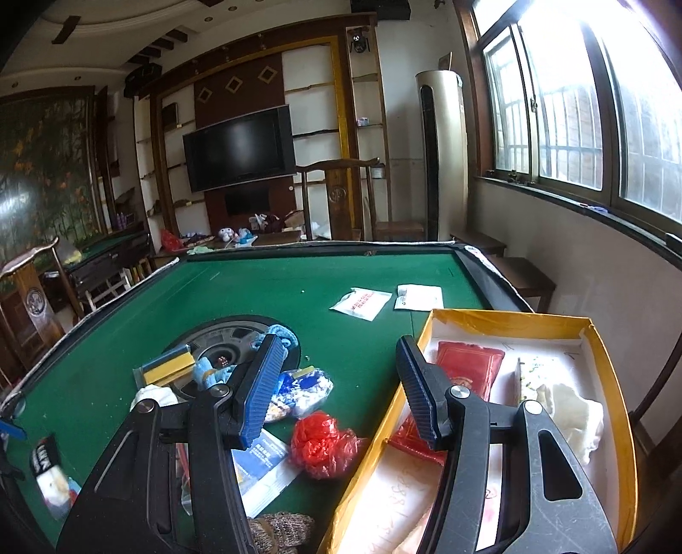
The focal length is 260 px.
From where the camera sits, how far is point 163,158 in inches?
93.87

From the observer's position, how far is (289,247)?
738 millimetres

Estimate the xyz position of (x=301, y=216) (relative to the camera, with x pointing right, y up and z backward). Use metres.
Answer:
(-0.346, 0.606, -2.447)

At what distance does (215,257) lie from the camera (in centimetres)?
73.6

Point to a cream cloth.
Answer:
(576, 418)

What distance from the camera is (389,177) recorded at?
2148 millimetres

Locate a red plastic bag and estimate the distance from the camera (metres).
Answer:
(324, 443), 0.180 metres

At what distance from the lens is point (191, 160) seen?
230.9cm

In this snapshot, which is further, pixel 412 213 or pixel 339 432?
pixel 412 213

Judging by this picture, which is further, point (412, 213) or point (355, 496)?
point (412, 213)

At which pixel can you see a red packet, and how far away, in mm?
(469,367), 239 mm

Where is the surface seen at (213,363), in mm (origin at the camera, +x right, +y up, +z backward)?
(-171, -115, -321)

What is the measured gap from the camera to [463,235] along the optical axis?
179.9cm

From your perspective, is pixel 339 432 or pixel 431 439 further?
pixel 339 432

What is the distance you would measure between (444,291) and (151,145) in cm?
347.0

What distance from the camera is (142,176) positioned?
94.90 inches

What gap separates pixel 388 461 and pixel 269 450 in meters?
0.103

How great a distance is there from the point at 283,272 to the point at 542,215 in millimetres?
1287

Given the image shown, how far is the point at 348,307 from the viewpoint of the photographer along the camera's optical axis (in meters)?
0.430

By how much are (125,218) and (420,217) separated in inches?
144.33
